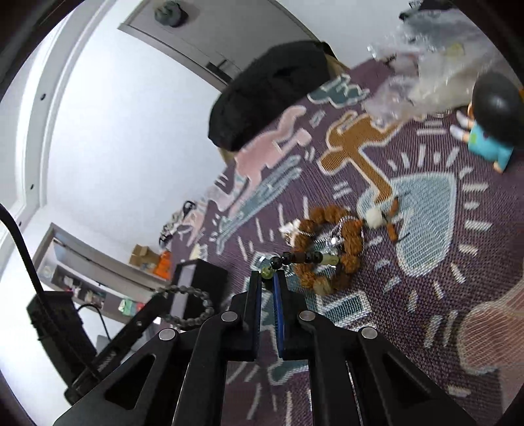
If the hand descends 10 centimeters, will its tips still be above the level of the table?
No
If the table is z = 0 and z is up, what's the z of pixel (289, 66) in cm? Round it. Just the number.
8
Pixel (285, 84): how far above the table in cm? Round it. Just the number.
5
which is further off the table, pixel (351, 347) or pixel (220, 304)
pixel (351, 347)
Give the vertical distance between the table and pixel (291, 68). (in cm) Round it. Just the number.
7
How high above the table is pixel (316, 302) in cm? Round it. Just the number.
0
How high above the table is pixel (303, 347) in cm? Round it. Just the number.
11
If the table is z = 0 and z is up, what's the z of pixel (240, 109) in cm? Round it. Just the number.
8
